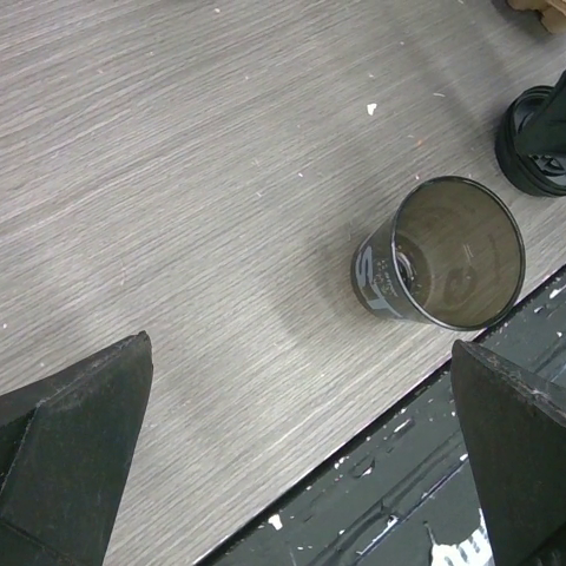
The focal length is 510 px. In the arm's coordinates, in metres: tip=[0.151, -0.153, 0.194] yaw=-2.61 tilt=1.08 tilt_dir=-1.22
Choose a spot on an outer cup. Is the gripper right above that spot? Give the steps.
Outer cup: at (439, 262)
Spot straight below the gripper: (208, 364)
Offset right in the image ≈ 0.154 m
Offset up in the image ≈ 0.072 m
Image right, in the arm's axes = (cos(yaw), sin(yaw)) = (cos(-2.61), sin(-2.61)) = (-0.862, -0.507)
Image up, in the arm's axes = (-sin(yaw), cos(yaw)) = (0.507, -0.862)
Move = offset right × image right + offset up × image up = 0.154 × (-0.862, -0.507) + 0.072 × (0.507, -0.862) = (-0.096, -0.140) m
Goal = tip + move = (0.151, -0.153) + (-0.096, -0.140) = (0.055, -0.293) m
Length of the move = √((-0.096)² + (-0.140)²) = 0.170 m
Lined up (within 0.02 m)? 0.170 ≥ 0.02, so no
